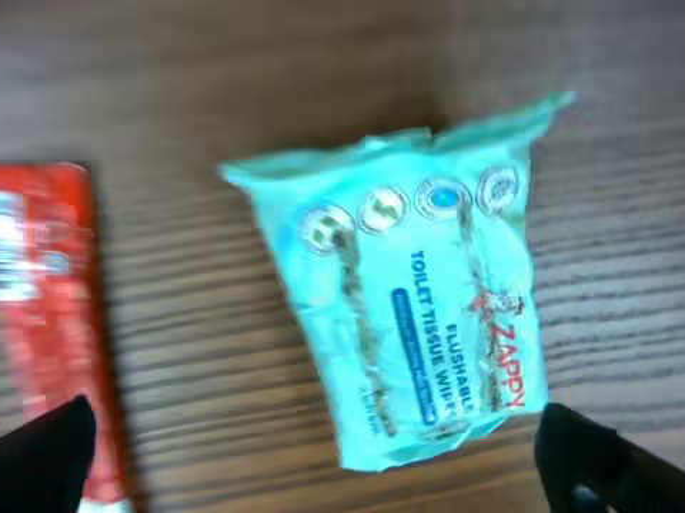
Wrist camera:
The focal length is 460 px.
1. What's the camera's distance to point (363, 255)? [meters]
About 0.114 meters.
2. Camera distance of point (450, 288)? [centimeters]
About 12.0 centimeters.
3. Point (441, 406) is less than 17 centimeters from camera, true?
Yes.
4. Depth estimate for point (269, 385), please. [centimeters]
About 17.0 centimeters.
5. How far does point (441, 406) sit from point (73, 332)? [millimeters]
About 116 millimeters.
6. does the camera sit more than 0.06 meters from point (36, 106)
Yes.
